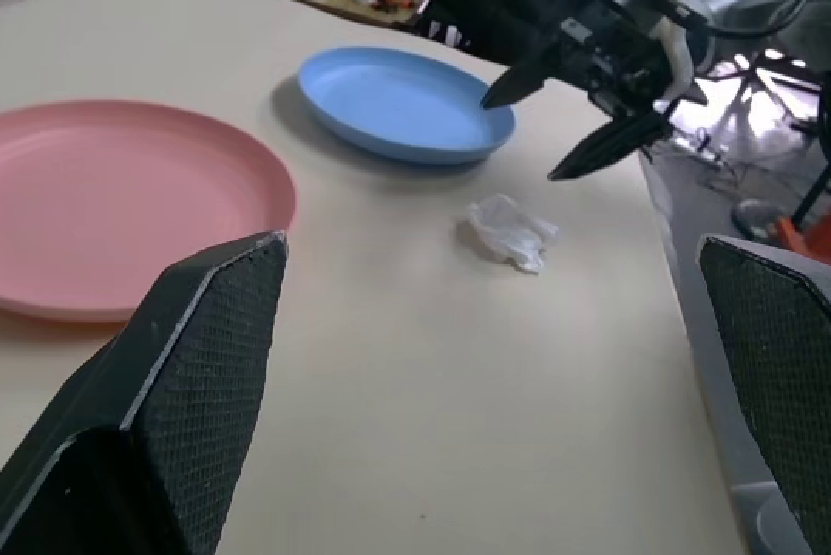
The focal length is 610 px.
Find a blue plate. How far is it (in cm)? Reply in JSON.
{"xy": [407, 105], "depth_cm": 54.4}
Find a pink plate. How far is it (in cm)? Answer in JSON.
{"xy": [73, 201], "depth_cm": 33.6}
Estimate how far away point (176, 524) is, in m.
0.064
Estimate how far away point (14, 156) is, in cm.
35.5
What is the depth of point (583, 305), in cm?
37.6
